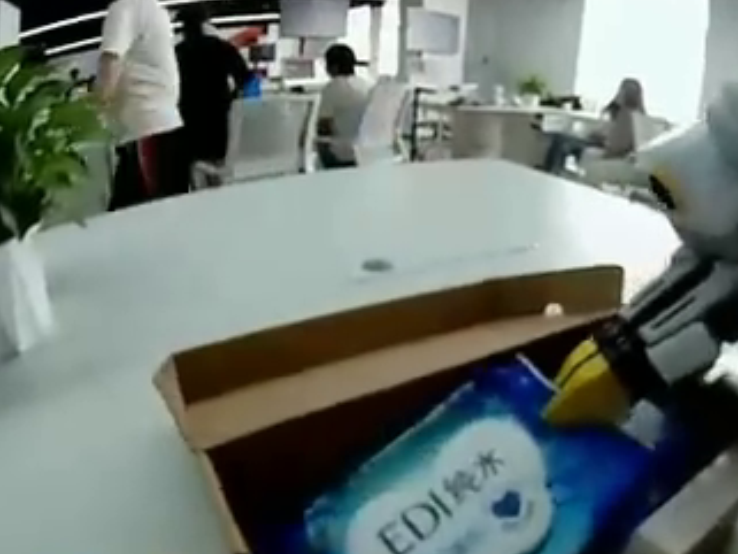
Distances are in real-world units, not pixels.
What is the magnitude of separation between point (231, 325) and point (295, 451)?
289 mm

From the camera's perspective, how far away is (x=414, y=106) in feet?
12.143

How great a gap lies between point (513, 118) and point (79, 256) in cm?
376.7

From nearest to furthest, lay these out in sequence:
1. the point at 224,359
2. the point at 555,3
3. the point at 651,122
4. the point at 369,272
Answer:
the point at 224,359
the point at 369,272
the point at 651,122
the point at 555,3

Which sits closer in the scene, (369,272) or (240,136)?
(369,272)

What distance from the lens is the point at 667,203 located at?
0.679ft

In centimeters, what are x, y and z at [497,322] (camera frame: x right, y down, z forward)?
(11.5, 4.0, 42.4)

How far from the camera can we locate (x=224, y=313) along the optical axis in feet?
1.691

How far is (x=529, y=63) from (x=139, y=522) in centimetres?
600.1

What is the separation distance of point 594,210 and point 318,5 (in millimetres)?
2808

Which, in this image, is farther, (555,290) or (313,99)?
(313,99)

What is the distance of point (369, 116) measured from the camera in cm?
260.2

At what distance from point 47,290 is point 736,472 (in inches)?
31.18

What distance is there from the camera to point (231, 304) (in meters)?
0.532

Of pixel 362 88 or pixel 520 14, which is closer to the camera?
pixel 362 88

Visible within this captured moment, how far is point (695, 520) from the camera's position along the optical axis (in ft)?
0.572

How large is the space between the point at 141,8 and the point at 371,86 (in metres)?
1.411

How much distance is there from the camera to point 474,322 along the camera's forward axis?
449mm

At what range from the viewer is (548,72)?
16.480 ft

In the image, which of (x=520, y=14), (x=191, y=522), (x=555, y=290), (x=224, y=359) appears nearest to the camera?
(x=191, y=522)

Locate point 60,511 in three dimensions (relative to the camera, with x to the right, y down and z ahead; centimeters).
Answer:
(-22.4, 14.9, 26.3)

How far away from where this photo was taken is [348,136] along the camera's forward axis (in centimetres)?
262.9

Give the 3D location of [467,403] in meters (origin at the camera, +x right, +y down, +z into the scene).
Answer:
(0.053, 0.068, 0.254)
